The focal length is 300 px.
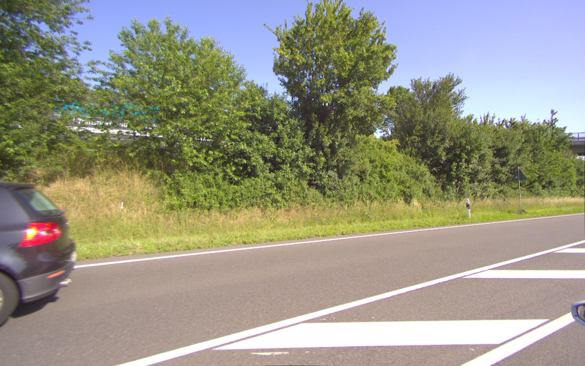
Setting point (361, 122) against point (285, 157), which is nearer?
point (285, 157)

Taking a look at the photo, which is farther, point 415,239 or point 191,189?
point 191,189

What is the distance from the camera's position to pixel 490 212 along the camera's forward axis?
16.0m

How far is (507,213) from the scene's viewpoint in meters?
16.4

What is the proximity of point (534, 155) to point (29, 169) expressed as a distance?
36.4 m

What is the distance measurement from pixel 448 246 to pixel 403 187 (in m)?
10.2

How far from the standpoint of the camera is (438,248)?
710cm

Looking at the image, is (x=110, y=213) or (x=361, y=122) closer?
(x=110, y=213)

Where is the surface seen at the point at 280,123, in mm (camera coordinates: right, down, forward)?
(-644, -2658, 13498)

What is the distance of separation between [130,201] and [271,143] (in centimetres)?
821

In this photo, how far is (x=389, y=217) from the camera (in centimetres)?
1337

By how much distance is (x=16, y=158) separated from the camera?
29.7 ft

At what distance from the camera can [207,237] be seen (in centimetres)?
780

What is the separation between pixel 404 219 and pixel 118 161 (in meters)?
11.8

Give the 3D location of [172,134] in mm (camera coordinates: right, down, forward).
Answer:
(-4619, -1841, 11315)

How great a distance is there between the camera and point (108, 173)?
10.7 meters

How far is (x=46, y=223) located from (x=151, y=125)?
8009mm

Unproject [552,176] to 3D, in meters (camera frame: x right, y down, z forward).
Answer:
(25.32, -0.79, 29.47)

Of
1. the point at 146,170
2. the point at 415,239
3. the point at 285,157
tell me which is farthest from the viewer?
the point at 285,157

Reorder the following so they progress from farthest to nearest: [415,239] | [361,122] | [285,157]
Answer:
1. [361,122]
2. [285,157]
3. [415,239]

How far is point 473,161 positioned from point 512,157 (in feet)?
19.9

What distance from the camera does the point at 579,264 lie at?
5835 mm

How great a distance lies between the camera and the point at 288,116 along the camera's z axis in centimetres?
1396
